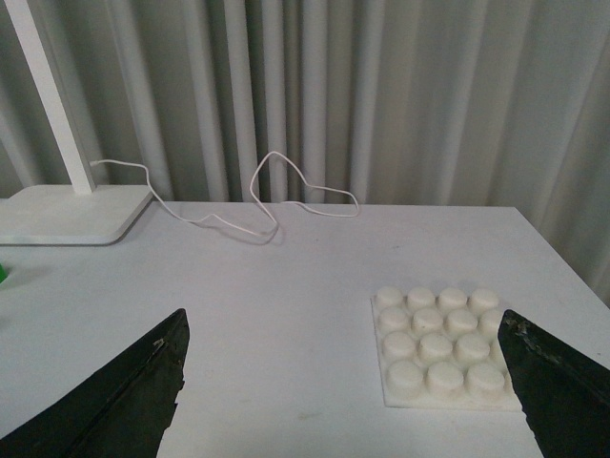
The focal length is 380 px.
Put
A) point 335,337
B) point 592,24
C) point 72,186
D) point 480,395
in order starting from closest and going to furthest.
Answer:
1. point 480,395
2. point 335,337
3. point 592,24
4. point 72,186

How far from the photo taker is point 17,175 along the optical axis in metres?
0.668

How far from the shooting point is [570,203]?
0.624m

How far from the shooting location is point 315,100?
21.63 inches

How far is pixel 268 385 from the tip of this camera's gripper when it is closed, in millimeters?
249

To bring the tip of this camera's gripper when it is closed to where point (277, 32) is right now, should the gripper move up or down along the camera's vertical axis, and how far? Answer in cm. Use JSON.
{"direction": "up", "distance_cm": 28.8}

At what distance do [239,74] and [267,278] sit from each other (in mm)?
290

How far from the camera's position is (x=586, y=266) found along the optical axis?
2.100ft

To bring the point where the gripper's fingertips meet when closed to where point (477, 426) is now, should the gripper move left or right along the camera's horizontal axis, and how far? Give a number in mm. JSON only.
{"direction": "right", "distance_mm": 124}

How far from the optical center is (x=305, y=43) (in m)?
0.512

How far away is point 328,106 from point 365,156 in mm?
94

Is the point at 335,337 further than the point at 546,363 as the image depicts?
Yes

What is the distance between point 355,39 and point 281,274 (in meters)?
0.344

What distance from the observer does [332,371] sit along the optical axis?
1.097ft

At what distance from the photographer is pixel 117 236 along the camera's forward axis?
50.8 cm

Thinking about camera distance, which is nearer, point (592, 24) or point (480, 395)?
point (480, 395)

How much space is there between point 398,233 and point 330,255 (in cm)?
11.4

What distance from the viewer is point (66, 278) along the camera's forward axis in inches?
17.34

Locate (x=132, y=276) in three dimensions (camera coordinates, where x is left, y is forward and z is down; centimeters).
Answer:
(20.4, 44.5, 5.0)

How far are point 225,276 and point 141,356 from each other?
0.377 m

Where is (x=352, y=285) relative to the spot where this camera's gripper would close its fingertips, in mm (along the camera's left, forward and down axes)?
(-46, 334, 37)

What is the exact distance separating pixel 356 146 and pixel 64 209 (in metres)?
0.450

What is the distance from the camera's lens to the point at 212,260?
476 millimetres

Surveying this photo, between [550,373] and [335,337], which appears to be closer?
[550,373]

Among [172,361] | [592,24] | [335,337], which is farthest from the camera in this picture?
[592,24]

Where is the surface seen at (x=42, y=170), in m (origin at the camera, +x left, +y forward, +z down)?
(0.463, 0.662, -0.111)

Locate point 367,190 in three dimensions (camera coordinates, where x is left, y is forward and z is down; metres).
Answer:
(-0.102, 0.624, -0.071)
